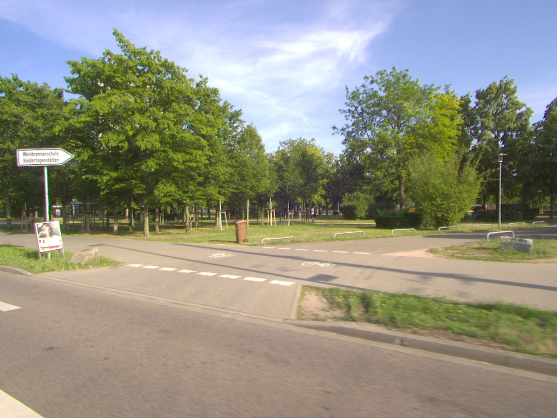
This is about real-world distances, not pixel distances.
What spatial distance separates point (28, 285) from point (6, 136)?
25796 millimetres

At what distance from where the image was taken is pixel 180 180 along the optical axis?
18960mm

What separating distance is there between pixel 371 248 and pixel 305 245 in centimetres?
274

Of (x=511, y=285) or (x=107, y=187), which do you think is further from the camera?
(x=107, y=187)

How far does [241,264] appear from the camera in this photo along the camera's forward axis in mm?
9265

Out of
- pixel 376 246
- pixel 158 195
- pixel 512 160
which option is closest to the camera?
pixel 376 246

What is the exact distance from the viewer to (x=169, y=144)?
19925mm

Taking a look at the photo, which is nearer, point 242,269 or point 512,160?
point 242,269

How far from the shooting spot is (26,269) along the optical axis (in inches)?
378

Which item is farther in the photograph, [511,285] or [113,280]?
[113,280]

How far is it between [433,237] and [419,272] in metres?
9.75

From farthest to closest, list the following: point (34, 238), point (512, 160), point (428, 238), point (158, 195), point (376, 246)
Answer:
point (512, 160) → point (34, 238) → point (158, 195) → point (428, 238) → point (376, 246)

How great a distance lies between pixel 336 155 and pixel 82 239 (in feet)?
191

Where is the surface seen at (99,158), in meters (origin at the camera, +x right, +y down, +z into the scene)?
(-9.54, -2.56, 18.43)

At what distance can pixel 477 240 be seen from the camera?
1398 cm

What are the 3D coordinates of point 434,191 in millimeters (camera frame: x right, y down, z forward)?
(9625, -1065, 20915)

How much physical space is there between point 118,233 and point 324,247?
13.8 meters

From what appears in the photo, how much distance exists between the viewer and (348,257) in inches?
385

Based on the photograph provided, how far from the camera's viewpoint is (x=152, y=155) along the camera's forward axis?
709 inches

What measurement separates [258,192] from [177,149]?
9.46 meters

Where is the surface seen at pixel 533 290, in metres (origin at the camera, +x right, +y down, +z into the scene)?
(4.48, 1.37, 5.88)

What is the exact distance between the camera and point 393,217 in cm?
2338

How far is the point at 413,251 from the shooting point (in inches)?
422
